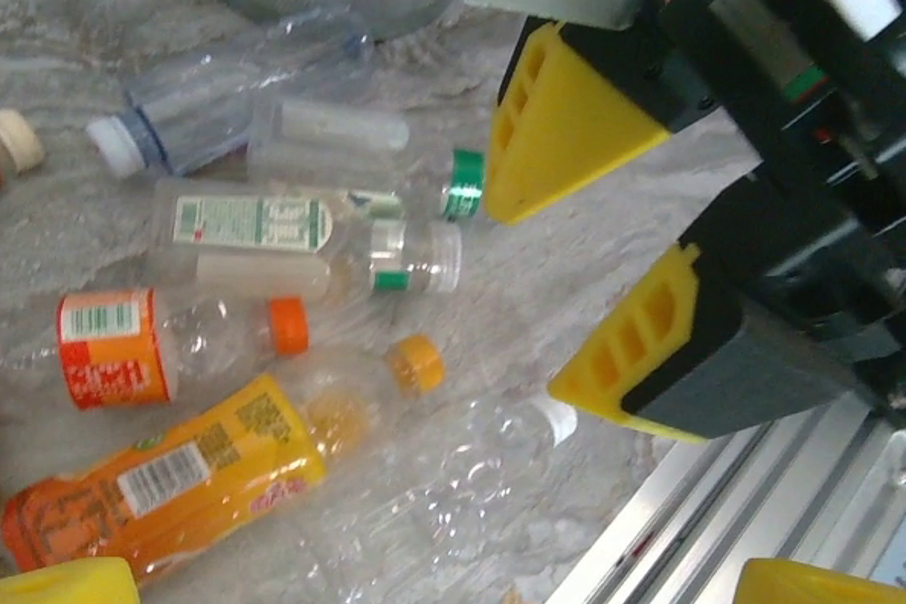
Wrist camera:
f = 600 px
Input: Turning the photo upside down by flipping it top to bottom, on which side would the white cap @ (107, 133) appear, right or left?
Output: Left.
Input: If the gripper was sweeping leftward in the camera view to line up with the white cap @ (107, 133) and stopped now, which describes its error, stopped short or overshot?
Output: Stopped short.
